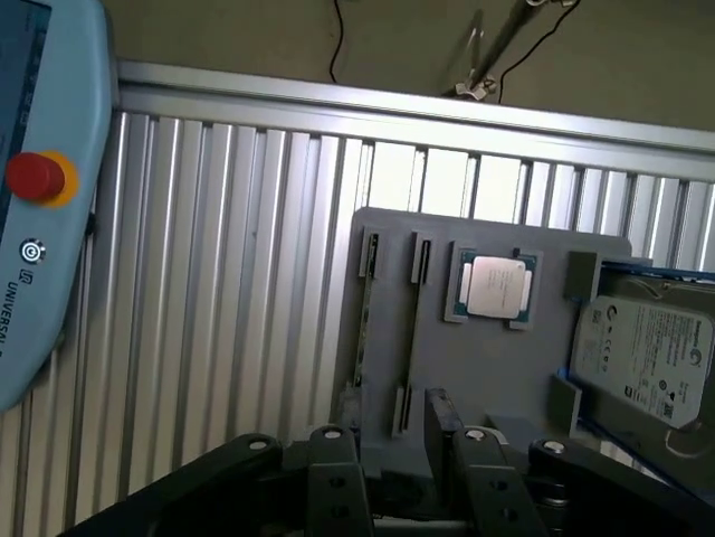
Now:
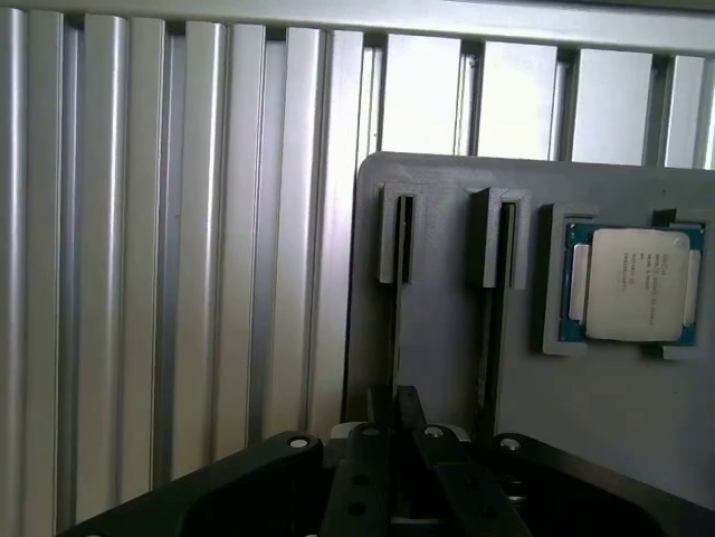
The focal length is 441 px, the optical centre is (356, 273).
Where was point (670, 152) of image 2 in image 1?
[529, 215]
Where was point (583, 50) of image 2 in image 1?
[482, 155]
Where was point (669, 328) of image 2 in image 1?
[512, 311]
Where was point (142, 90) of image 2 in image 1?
[240, 166]
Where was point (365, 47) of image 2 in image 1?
[363, 147]
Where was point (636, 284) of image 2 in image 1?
[495, 286]
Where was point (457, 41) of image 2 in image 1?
[413, 147]
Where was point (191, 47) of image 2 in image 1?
[268, 144]
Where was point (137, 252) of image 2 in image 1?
[232, 253]
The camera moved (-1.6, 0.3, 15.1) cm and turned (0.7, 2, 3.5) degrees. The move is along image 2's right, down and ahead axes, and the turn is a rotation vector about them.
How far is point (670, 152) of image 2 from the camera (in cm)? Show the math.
Match in image 1: (529, 215)
Lens distortion: small
Corrected for the turn = (529, 215) rotated by (-0.7, -2, -3.5) degrees = (508, 211)
Shift in x = 508 - 670 = -162 px
Pixels from centre = 508 - 356 = 152 px
Depth = (focal length * move right - pixels from centre * move ahead) / shift = (441 * (-1.6) - 152 * 15.1) / (-162) = (-705.6 - 2295.2) / (-162) = -3000.8 / (-162) = 18.5 cm
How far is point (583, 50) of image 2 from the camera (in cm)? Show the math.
Match in image 1: (482, 155)
Lens distortion: small
Corrected for the turn = (482, 155) rotated by (-0.7, -2, -3.5) degrees = (458, 155)
Shift in x = 458 - 583 = -125 px
Pixels from centre = 458 - 356 = 102 px
Depth = (focal length * move right - pixels from centre * move ahead) / shift = (441 * (-1.6) - 102 * 15.1) / (-125) = (-705.6 - 1540.2) / (-125) = -2245.8 / (-125) = 18.0 cm
